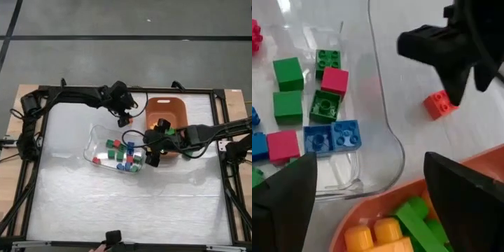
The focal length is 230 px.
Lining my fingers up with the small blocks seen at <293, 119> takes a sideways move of 3 in left.
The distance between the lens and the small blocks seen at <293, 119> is 10 in.
